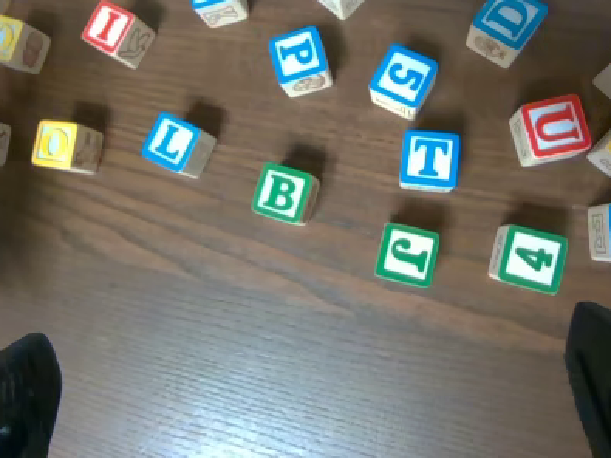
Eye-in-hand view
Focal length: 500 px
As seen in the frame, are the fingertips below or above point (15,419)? above
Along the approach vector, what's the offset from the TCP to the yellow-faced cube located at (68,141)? 23.0 centimetres
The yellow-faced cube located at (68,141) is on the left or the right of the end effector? left
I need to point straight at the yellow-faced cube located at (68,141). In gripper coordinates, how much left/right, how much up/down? 14.8 centimetres left / 4.2 centimetres down
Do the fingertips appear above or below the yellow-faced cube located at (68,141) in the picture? below
